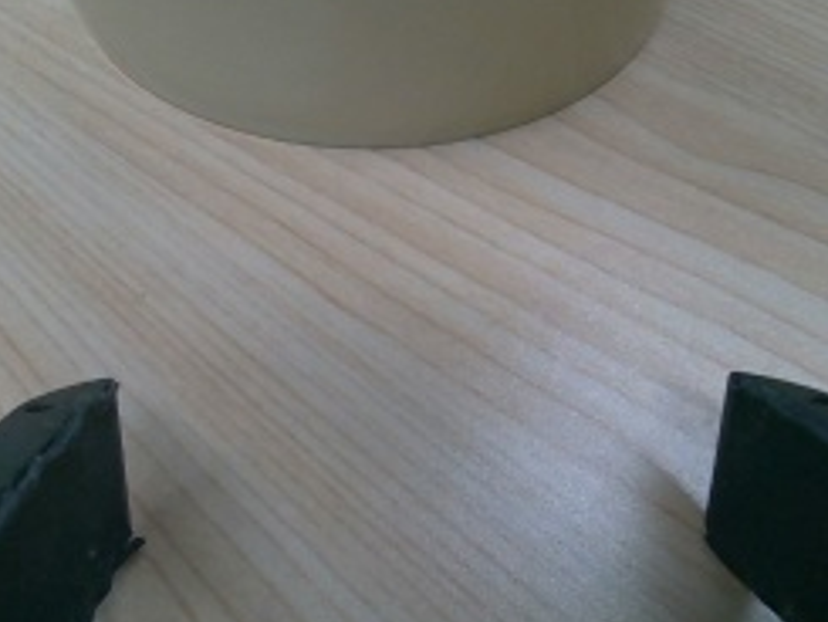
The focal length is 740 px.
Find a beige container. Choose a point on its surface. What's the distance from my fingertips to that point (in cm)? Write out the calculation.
Where the fingertips would meet: at (415, 404), depth ≈ 11.2 cm
Beige container: at (370, 42), depth ≈ 11.7 cm
Forward = object depth − fingertip depth = 11.7 − 11.2 = 0.5 cm
Right of the fingertips ≈ -0.7 cm
Down from the fingertips ≈ -5.7 cm
Distance = √(forward² + right² + down²) = √(0.5² + (-0.7)² + (-5.7)²) = 5.8 cm
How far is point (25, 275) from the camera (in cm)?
12.2
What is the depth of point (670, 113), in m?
0.141
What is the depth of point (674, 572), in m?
0.099
